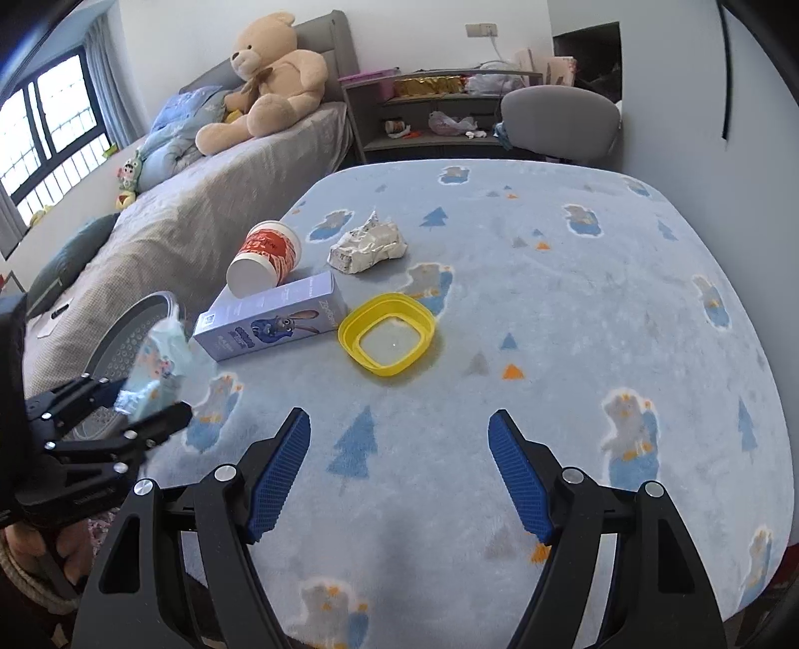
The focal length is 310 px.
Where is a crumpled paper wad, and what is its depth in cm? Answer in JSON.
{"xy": [367, 247], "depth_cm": 29.7}
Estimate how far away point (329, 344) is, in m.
0.267
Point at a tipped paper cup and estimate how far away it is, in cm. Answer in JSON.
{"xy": [265, 257], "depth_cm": 27.0}
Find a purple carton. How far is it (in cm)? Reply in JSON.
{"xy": [272, 322], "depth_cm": 25.6}
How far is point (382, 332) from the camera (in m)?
0.265
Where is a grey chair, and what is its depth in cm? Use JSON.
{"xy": [560, 120], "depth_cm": 59.6}
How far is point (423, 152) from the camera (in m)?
1.382
